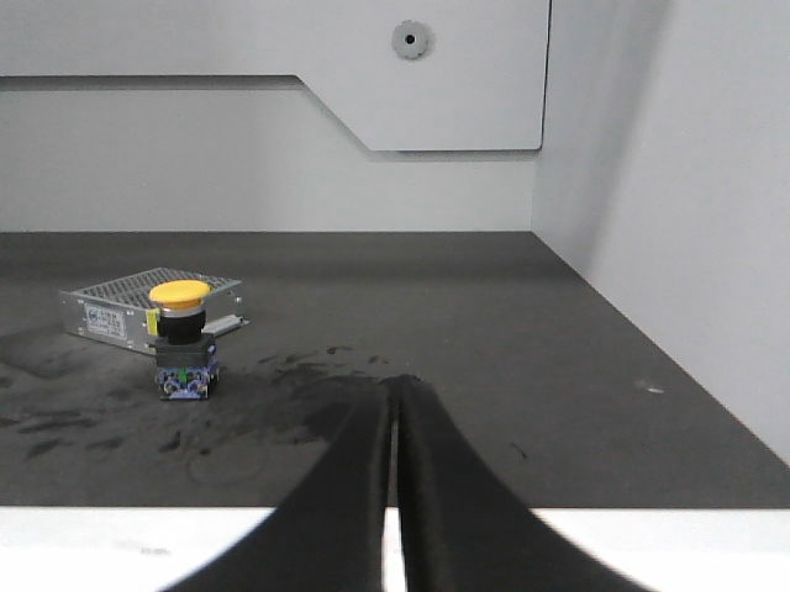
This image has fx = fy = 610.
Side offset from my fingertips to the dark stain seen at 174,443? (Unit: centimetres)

12.8 cm to the left

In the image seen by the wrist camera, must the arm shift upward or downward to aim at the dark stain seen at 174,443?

down

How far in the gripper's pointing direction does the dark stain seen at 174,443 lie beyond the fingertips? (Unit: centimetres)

20.7 cm

